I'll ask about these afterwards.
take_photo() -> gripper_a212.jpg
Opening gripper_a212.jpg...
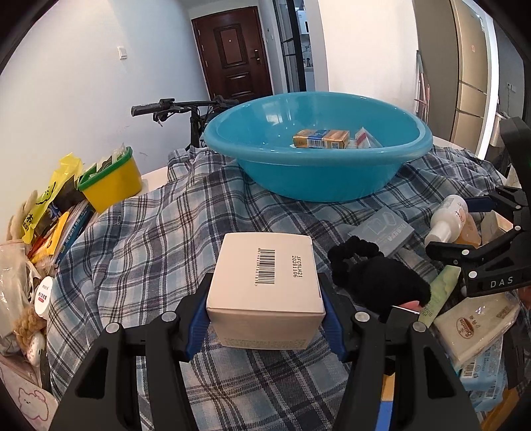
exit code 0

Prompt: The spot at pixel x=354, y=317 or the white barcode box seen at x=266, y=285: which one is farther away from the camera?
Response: white barcode box seen at x=266, y=285

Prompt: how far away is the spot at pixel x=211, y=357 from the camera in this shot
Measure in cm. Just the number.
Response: 12

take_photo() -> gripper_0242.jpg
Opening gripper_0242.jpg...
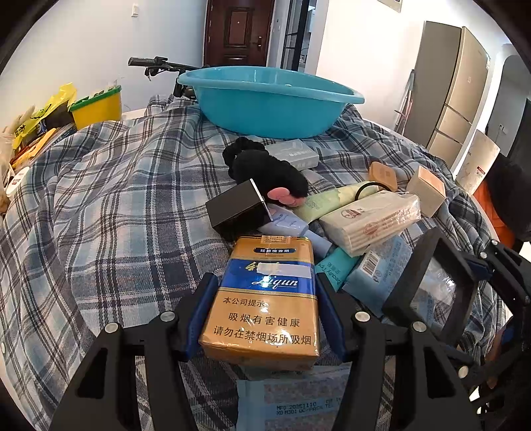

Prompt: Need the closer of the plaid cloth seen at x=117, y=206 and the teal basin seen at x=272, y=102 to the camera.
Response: plaid cloth

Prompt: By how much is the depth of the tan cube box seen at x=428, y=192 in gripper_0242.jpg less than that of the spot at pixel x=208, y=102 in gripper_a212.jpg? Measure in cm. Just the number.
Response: 47

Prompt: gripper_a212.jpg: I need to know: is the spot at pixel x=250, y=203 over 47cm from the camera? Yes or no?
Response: no

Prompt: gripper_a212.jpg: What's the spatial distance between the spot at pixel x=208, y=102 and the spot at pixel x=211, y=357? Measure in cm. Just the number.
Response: 81

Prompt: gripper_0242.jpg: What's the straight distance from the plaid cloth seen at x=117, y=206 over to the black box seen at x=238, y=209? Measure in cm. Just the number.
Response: 11

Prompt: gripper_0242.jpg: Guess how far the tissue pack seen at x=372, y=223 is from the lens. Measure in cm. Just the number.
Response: 13

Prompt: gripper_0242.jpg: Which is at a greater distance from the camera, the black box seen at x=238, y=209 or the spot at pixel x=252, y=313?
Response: black box seen at x=238, y=209

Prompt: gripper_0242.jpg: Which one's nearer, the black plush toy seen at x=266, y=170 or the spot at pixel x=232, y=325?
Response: spot at pixel x=232, y=325

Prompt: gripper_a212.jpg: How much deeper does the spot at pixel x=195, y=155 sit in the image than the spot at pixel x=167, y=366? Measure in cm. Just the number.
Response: 35

